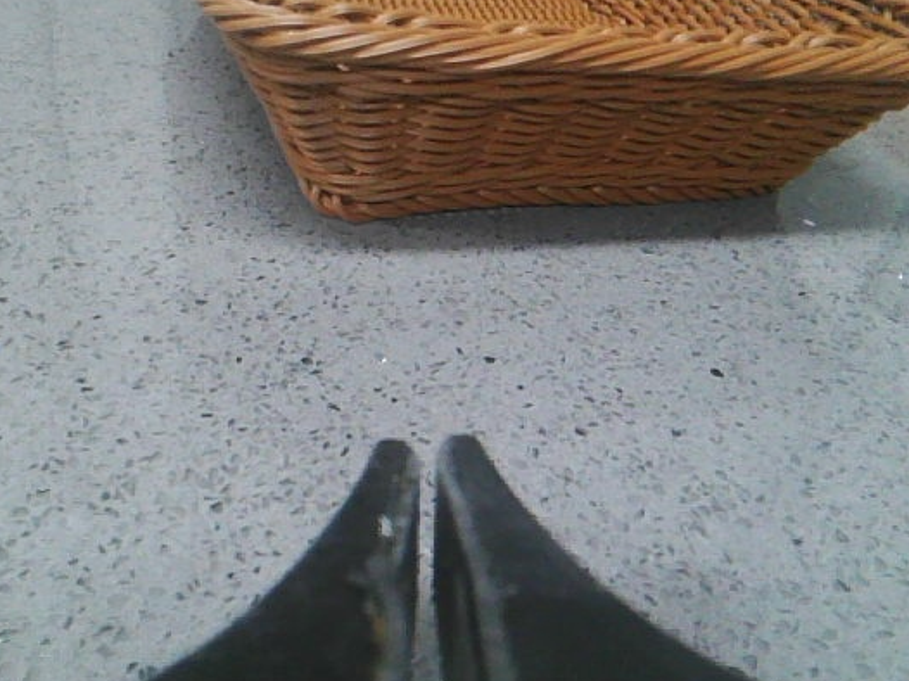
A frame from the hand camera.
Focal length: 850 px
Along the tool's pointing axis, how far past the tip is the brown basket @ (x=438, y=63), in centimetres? 10.5 centimetres
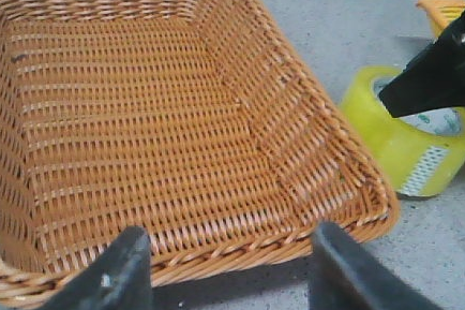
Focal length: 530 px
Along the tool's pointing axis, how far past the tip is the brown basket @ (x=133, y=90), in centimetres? 30.8 centimetres
